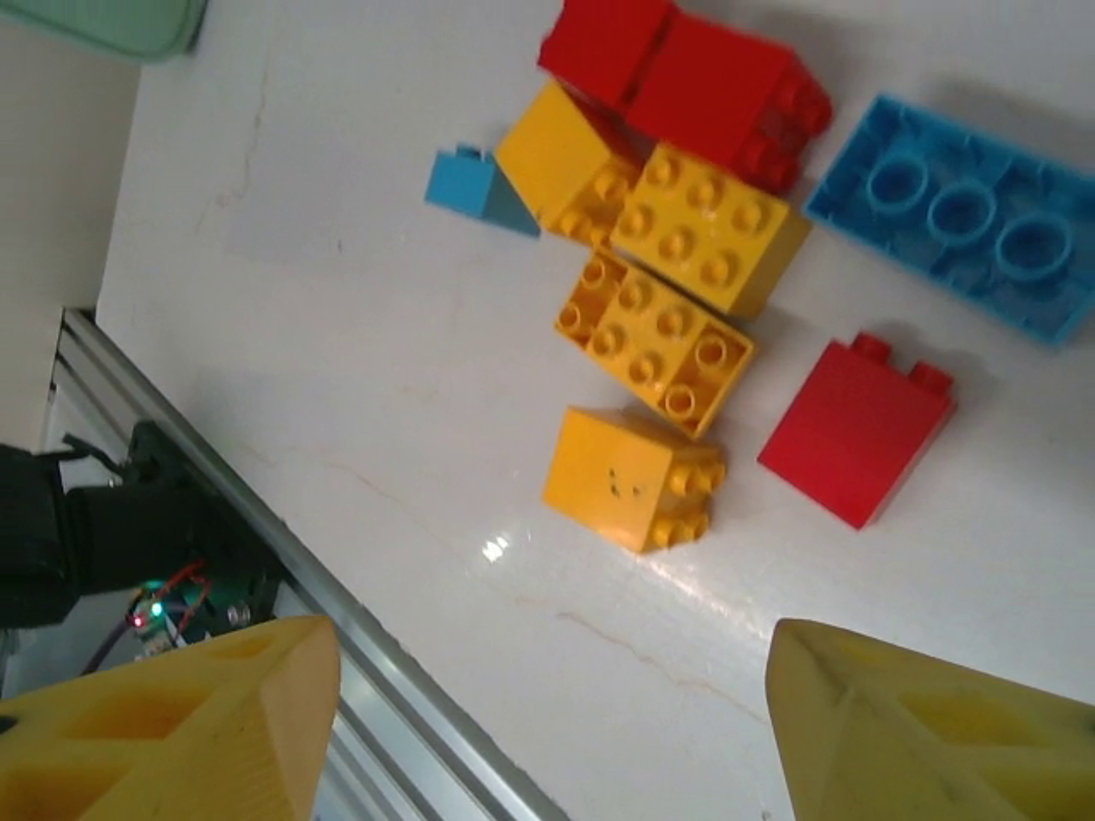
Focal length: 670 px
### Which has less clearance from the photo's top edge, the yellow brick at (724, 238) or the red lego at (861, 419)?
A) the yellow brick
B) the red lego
A)

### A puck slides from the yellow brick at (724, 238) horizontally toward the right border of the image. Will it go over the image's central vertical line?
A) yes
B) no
B)

